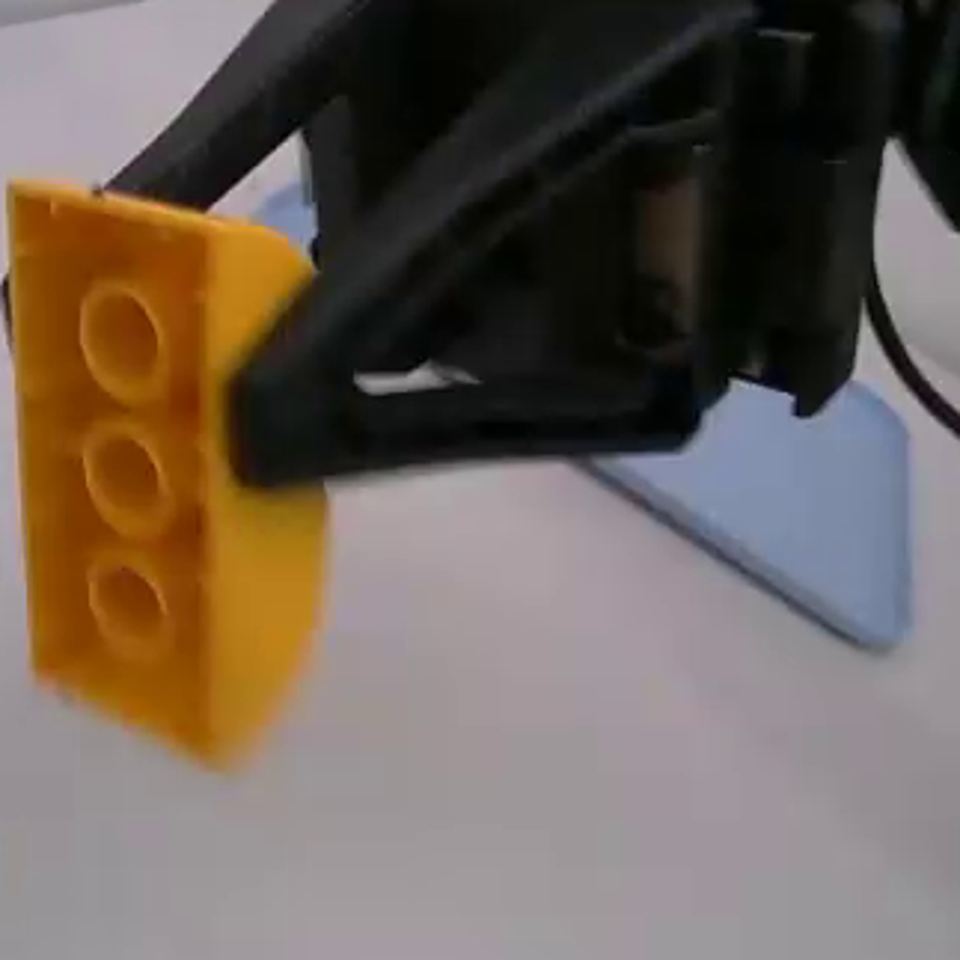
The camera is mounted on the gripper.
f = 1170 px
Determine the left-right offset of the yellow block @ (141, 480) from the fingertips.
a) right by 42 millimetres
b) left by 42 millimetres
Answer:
b) left by 42 millimetres
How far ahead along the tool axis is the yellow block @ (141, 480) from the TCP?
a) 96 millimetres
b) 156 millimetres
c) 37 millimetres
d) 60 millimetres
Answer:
c) 37 millimetres
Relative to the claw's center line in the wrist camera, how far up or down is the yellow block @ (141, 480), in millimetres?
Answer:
up by 5 millimetres
